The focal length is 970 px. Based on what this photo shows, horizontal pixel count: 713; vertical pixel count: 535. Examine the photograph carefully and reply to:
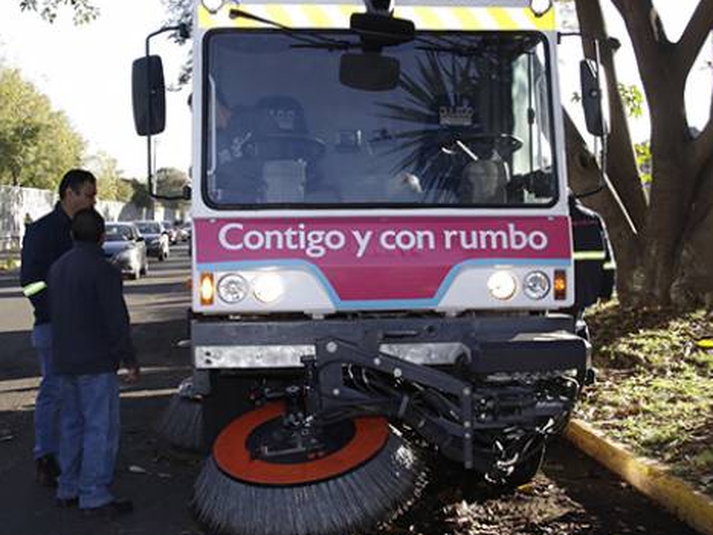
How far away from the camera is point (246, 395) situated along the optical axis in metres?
5.77

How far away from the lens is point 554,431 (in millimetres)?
5326

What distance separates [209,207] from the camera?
5.26 m

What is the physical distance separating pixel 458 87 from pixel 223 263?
169 centimetres

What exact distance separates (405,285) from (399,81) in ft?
3.91

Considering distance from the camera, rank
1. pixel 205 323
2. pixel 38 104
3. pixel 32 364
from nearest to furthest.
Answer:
pixel 205 323 < pixel 32 364 < pixel 38 104

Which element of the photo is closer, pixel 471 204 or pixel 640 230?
pixel 471 204

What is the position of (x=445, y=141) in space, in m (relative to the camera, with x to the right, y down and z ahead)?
(0.50, -0.72, 5.49)

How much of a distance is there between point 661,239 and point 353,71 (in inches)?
267

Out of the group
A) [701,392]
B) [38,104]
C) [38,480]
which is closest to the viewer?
[38,480]

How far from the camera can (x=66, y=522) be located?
18.5 feet

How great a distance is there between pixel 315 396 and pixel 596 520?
181cm

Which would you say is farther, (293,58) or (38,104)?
(38,104)

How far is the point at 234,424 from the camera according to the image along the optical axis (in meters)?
5.44

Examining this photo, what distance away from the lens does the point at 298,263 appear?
5.13m

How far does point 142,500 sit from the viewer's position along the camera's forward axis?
609 cm

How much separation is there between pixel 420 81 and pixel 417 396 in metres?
1.79

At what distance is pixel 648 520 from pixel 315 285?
2.34 meters

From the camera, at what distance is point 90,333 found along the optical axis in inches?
225

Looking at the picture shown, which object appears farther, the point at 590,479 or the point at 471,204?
the point at 590,479

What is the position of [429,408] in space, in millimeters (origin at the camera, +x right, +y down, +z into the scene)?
(380, 732, 5016)

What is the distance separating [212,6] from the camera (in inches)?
213

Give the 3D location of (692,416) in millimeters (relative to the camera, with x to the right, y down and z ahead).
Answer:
(2562, 1136, 7301)
